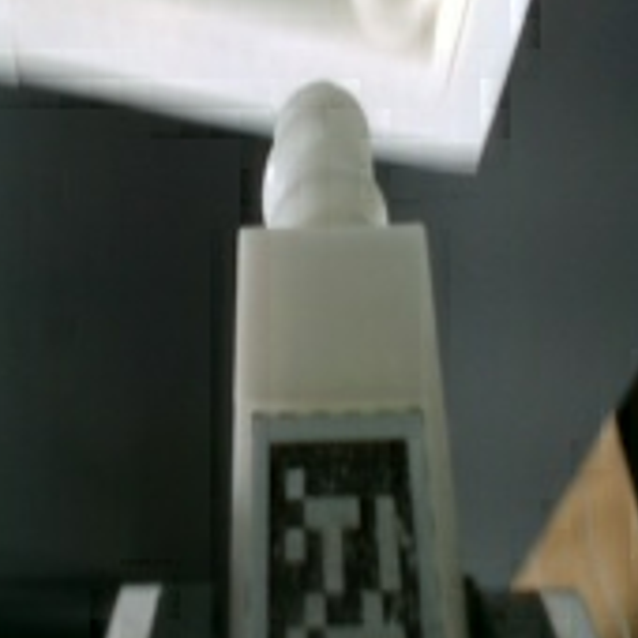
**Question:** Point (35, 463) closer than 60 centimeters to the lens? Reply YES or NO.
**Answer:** YES

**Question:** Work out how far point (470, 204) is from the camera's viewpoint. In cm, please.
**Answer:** 28.4 centimeters

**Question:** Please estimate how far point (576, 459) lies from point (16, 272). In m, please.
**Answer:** 0.338 meters

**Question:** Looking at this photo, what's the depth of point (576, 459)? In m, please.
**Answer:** 0.392 meters

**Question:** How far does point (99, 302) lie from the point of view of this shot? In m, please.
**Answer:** 0.300 meters

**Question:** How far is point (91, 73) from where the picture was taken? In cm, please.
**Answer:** 21.3 centimeters

